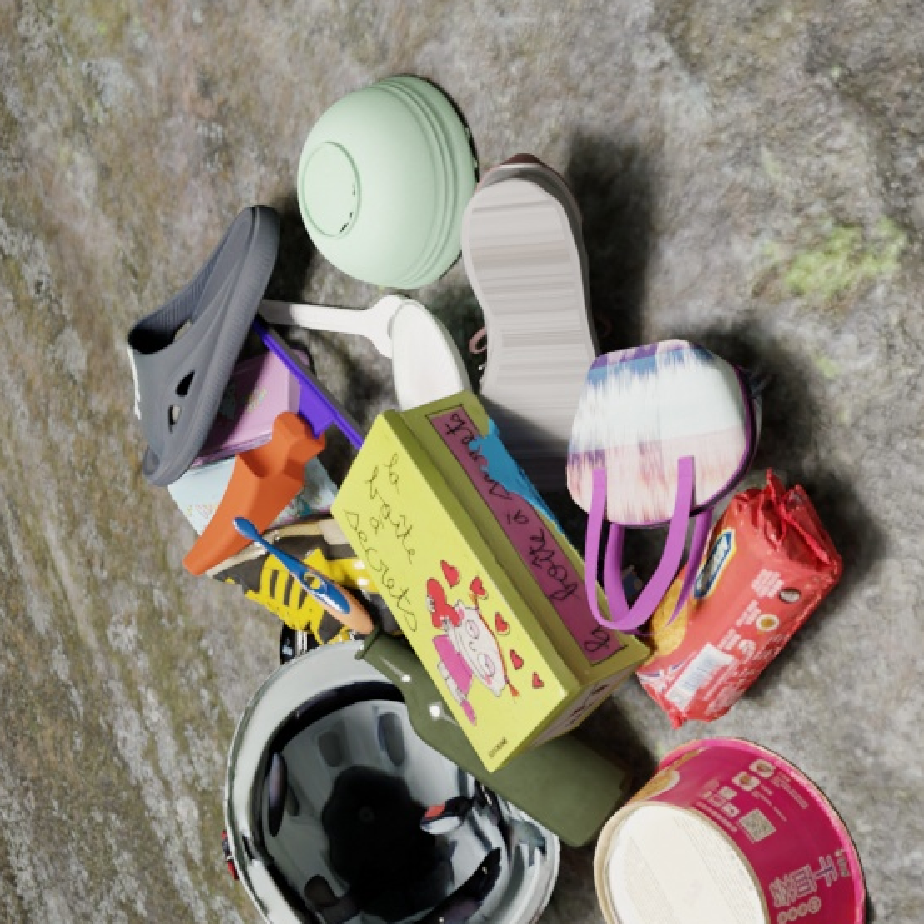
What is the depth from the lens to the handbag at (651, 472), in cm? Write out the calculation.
Edge pixels: (696, 343), (600, 625)
Real size across the line of sight ≈ 17.9 cm
Size in the image = √((696 − 600)² + (625 − 343)²) = 298 px
Focal length ≈ 1530 px
Distance from the camera = focal length × real size ÷ size in the image = 1530 × 17.9 ÷ 298 = 91.9 cm
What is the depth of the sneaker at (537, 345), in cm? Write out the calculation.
Edge pixels: (516, 155), (563, 493)
Real size across the line of sight ≈ 22.5 cm
Size in the image = √((563 − 516)² + (493 − 155)²) = 341 px
Distance from the camera = focal length × real size ÷ size in the image = 1530 × 22.5 ÷ 341 = 101.0 cm
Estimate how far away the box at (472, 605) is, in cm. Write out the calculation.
Edge pixels: (375, 417), (578, 723)
Real size across the line of sight ≈ 24.0 cm
Size in the image = √((578 − 375)² + (723 − 417)²) = 367 px
Distance from the camera = focal length × real size ÷ size in the image = 1530 × 24.0 ÷ 367 = 100.1 cm
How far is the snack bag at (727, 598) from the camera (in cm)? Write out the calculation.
Edge pixels: (813, 504), (651, 697)
Real size across the line of sight ≈ 15.3 cm
Size in the image = √((813 − 651)² + (697 − 504)²) = 252 px
Distance from the camera = focal length × real size ÷ size in the image = 1530 × 15.3 ÷ 252 = 92.9 cm
